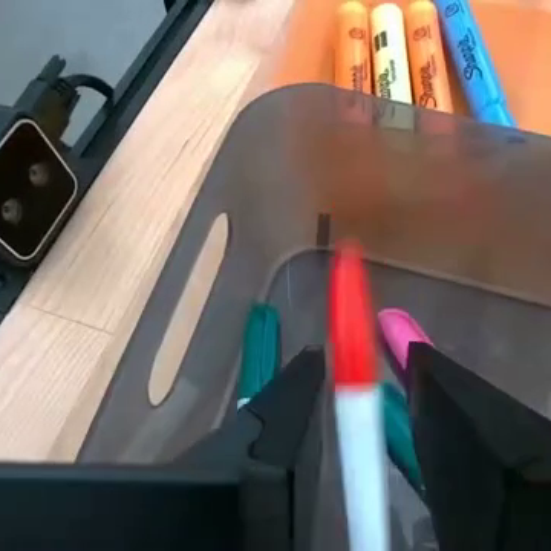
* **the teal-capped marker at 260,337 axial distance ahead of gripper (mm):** 61
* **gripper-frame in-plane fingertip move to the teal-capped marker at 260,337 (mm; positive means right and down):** -29, 25
